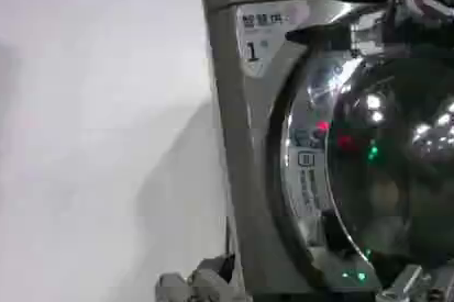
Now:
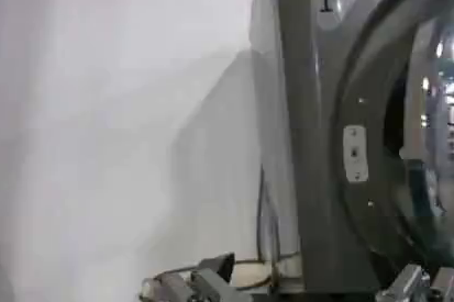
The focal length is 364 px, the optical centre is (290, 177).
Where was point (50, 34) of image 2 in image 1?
[16, 95]
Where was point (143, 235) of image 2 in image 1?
[107, 287]
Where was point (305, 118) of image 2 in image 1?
[239, 155]
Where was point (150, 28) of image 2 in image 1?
[115, 85]
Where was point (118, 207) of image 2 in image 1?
[81, 259]
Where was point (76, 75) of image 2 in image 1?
[41, 131]
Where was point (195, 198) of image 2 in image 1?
[160, 245]
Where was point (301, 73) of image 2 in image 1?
[234, 115]
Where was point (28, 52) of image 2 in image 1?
out of view
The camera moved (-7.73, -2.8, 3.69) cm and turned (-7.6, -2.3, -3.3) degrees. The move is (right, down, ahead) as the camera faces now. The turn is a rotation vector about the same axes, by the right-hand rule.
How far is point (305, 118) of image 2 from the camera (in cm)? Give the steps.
Same point in image 1: (239, 155)
Lens distortion: small
Without the rotation = (239, 155) rotated by (7.6, 2.3, 3.3) degrees = (256, 104)
Shift in x = 256 - 305 = -49 px
Pixels from centre = 256 - 290 = -34 px
Depth = (focal length · move right - pixels from centre · move ahead) / shift = (364 · (-7.73) - (-34) · 3.69) / (-49) = (-2813.72 - (-125.46)) / (-49) = -2688.26 / (-49) = 54.9 cm
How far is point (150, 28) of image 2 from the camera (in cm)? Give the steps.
Same point in image 1: (115, 85)
Lens distortion: small
Without the rotation = (115, 85) rotated by (7.6, 2.3, 3.3) degrees = (132, 24)
Shift in x = 132 - 150 = -18 px
Pixels from centre = 132 - 290 = -158 px
Depth = (focal length · move right - pixels from centre · move ahead) / shift = (364 · (-7.73) - (-158) · 3.69) / (-18) = (-2813.72 - (-583.02)) / (-18) = -2230.7 / (-18) = 123.9 cm
